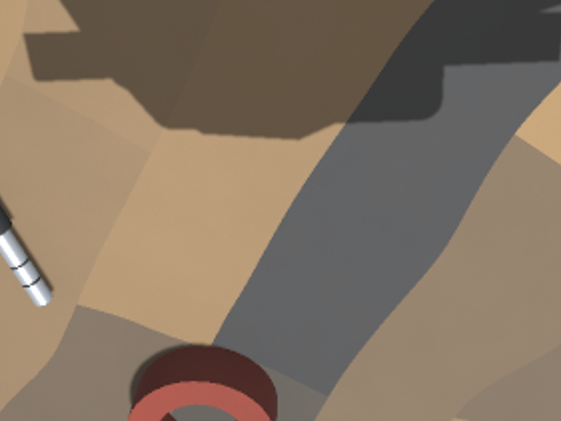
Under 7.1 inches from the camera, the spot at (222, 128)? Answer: No
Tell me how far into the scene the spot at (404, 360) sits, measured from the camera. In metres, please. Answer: 0.287 metres
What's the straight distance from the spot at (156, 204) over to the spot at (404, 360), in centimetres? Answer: 10.5 centimetres
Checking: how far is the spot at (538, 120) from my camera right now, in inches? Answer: 9.4 inches
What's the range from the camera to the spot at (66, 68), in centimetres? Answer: 23.8 centimetres
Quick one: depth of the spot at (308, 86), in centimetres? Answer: 23.7 centimetres
